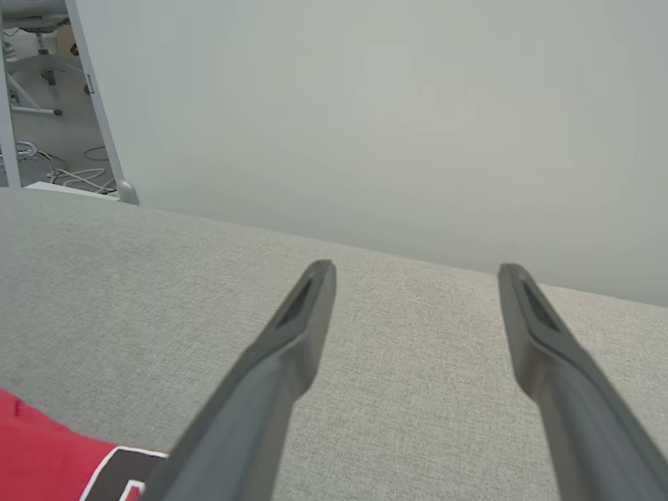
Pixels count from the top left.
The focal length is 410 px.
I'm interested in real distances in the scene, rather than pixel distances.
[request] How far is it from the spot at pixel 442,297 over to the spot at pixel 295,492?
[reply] approximately 22.3 cm
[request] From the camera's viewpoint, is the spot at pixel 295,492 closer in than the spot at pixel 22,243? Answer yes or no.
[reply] yes
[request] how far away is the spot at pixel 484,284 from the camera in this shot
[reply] approximately 43.2 cm
